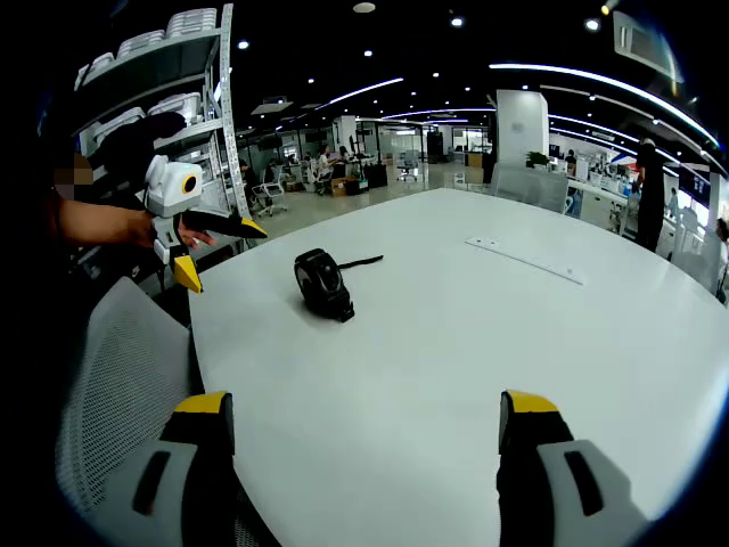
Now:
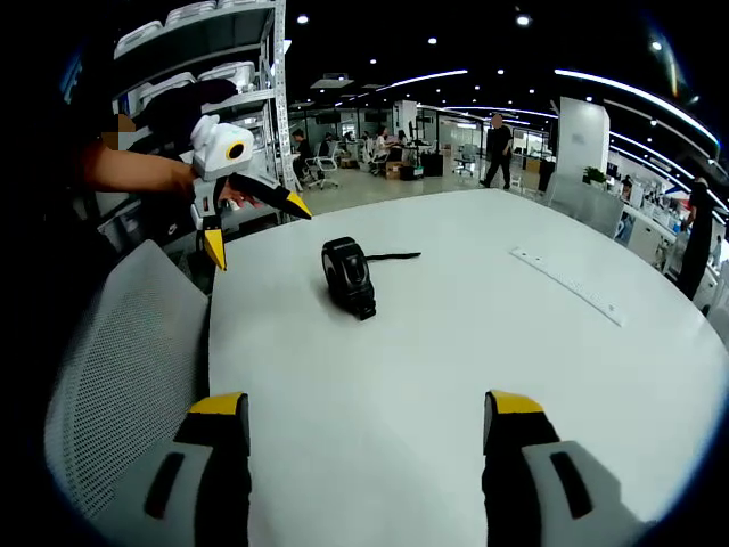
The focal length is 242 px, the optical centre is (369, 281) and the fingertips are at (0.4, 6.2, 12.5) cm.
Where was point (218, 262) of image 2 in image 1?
[193, 286]
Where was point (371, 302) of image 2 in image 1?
[349, 304]
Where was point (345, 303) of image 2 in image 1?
[323, 310]
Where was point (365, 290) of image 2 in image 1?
[341, 294]
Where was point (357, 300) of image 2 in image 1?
[335, 304]
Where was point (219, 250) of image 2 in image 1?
[193, 273]
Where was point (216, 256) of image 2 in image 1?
[191, 280]
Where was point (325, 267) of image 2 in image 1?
[299, 279]
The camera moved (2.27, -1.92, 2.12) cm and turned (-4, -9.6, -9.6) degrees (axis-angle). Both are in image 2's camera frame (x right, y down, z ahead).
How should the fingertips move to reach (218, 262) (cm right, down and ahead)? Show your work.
Same point in image 1: (193, 286)
Lens distortion: too large to triangulate
Depth by eye ≈ 22.9 cm
Right of the camera ≈ -16.7 cm
Down from the camera ≈ -2.1 cm
From the fingertips = (right, down, depth) - fingertips = (-16.7, -2.1, 22.9) - (0.4, 6.2, 12.5) = (-17.1, -8.3, 10.4) cm
Between the fingers? no
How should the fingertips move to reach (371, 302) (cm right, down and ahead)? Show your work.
Same point in image 1: (349, 304)
Lens distortion: small
Without the rotation = (349, 304) rotated by (4, 9.6, 9.6) degrees = (387, 287)
Disparity in x = 387 - 371 = 16 px
Pixels from centre = 387 - 369 = 18 px
Depth = (focal length × move right - pixels from centre × move ahead) / disparity = (242 × 2.27 - 18 × 2.12) / 16 = (549.34 - 38.16) / 16 = 511.18 / 16 = 31.9 cm
Right of the camera ≈ 0.4 cm
Down from the camera ≈ 2.7 cm
From the fingertips = (right, down, depth) - fingertips = (0.4, 2.7, 31.9) - (0.4, 6.2, 12.5) = (0.0, -3.5, 19.4) cm
Between the fingers? no
